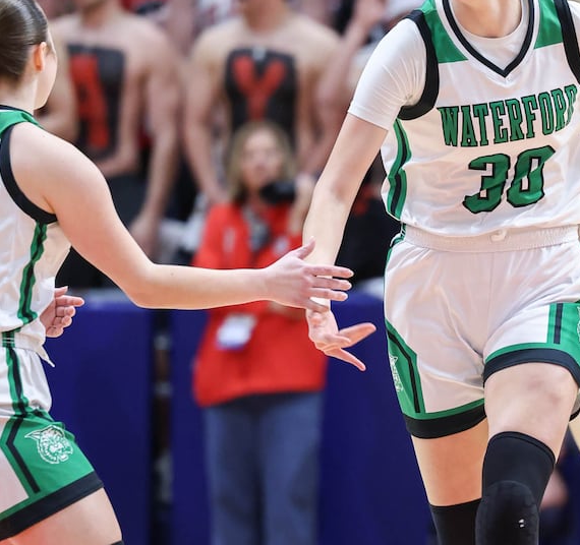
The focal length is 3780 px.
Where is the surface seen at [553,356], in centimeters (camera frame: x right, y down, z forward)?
(64, 21, 924)

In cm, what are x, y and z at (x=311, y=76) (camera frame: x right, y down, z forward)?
(12, -109, 2109)

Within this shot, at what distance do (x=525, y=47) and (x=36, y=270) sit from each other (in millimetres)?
1680

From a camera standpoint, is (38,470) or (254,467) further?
(254,467)

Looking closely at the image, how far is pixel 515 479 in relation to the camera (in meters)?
8.84

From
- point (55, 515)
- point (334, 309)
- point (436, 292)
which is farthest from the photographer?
point (334, 309)

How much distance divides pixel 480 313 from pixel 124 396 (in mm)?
10630

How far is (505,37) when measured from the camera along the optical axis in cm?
959

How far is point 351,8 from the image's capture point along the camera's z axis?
73.6 feet

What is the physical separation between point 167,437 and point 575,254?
1095cm

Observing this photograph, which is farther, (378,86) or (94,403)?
(94,403)

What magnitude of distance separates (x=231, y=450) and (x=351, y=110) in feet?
33.1

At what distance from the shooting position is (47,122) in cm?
2122

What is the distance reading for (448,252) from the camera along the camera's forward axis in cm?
969

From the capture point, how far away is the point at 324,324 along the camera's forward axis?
29.5 ft

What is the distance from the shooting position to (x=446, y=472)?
32.9ft

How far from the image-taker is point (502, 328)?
9.47 m

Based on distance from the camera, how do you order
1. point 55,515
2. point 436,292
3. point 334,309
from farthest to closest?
point 334,309
point 436,292
point 55,515

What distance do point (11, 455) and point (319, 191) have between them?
5.20ft

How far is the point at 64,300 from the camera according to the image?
30.2ft

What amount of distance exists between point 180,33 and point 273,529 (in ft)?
15.9

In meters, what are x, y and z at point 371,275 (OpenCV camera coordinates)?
(0.44, 0.01, 20.45)

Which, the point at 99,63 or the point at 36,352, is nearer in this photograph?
the point at 36,352
